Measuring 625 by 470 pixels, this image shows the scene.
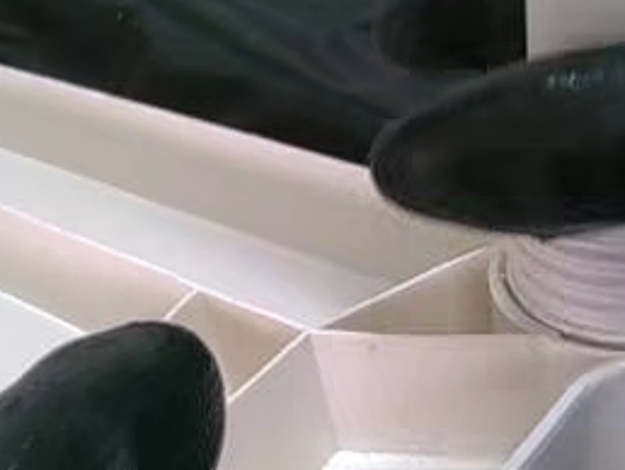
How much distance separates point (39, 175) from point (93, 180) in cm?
2.3

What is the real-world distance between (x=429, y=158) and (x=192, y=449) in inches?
2.55

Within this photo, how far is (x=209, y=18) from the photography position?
14.85 inches

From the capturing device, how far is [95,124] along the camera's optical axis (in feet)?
1.044

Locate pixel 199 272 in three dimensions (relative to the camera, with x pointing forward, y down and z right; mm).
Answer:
(279, 11, -31)

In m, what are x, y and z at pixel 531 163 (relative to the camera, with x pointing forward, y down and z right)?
(0.133, -0.010, 0.030)

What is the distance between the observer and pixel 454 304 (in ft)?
0.649

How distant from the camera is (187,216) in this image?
0.304 meters

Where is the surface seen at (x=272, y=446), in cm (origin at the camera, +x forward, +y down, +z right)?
(19.6, 4.2, -0.8)

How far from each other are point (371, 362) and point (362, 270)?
7.1 cm

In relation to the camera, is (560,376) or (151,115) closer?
(560,376)

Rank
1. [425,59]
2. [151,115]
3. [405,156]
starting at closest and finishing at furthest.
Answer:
[405,156]
[425,59]
[151,115]

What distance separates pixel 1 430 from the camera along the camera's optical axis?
7.5 centimetres

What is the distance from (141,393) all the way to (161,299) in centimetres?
15.5

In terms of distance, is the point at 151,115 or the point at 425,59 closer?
the point at 425,59

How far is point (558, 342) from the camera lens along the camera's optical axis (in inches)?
6.93

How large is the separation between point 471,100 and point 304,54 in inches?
8.51

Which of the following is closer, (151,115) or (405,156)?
(405,156)

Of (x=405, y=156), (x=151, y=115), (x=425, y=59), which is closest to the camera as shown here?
(x=405, y=156)

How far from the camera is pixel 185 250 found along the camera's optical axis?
29.0cm

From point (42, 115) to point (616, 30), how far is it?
0.234m

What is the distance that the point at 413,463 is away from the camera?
0.205 meters

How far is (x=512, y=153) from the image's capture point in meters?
0.134
